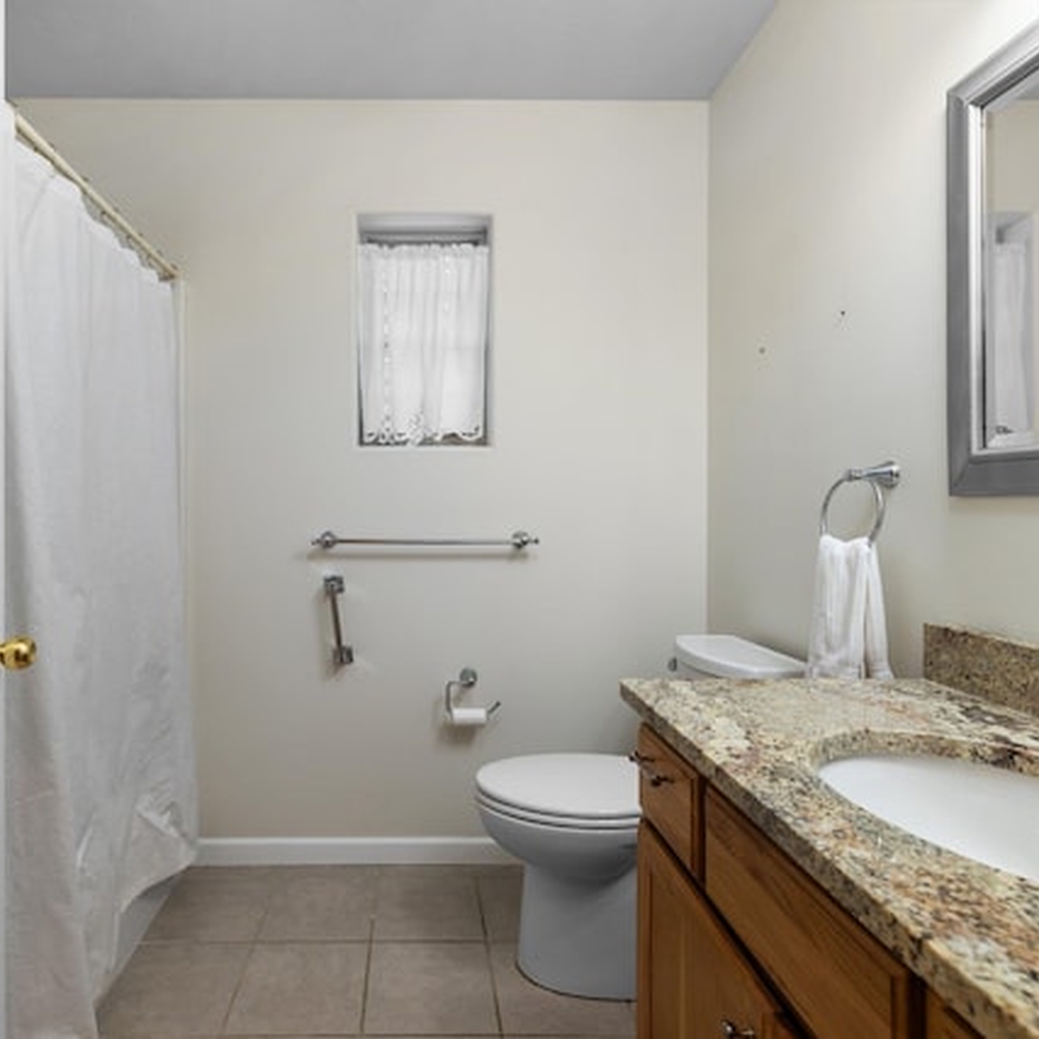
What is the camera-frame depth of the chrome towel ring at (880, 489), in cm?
135.0
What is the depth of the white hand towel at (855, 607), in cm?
127.1
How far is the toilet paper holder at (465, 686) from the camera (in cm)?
219.3
